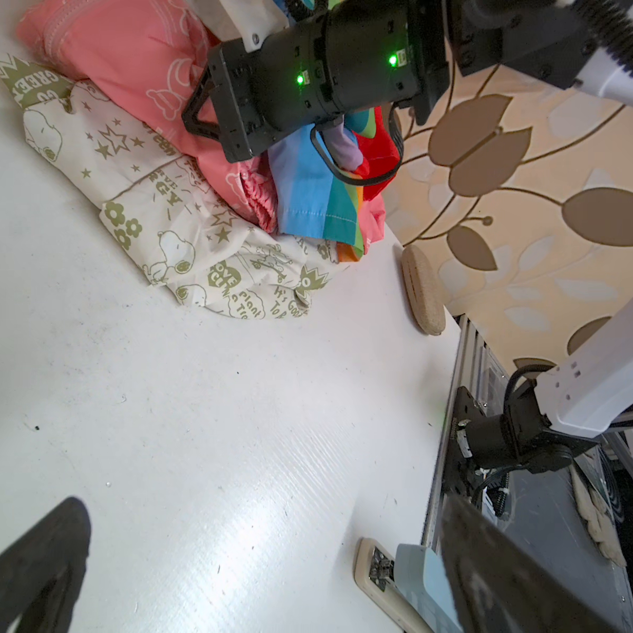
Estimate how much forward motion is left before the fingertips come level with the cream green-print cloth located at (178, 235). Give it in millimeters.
224 mm

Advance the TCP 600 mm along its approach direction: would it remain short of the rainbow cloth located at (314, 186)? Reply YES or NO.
NO

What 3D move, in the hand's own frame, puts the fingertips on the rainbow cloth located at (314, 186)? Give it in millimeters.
51 mm to the right; 37 mm up; 301 mm forward

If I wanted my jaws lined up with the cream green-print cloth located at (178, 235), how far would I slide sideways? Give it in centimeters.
6.8 cm to the left

